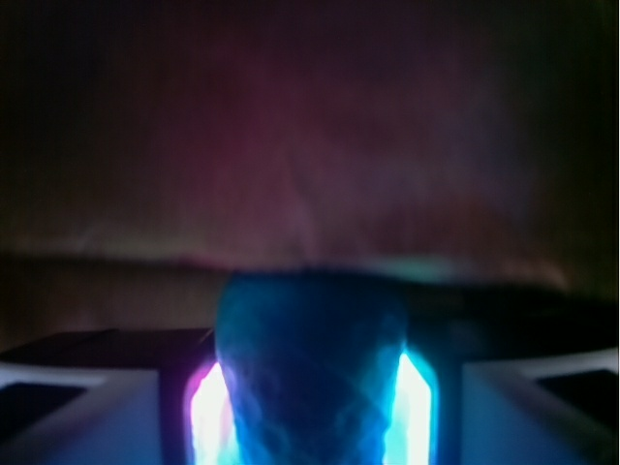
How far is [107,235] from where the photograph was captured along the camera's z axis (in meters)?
0.081

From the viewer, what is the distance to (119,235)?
0.267ft

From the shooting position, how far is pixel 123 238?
8.1cm

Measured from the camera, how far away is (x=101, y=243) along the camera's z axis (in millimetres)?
81
